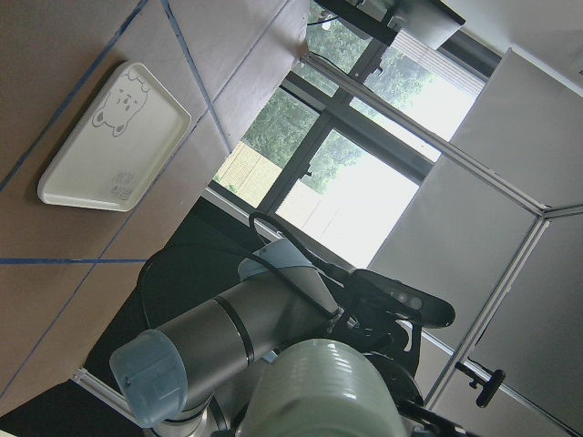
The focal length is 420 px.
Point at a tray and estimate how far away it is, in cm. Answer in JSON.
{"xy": [134, 125], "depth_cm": 65.9}
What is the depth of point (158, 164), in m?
0.825
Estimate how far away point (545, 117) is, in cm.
249.6
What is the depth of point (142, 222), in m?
0.968
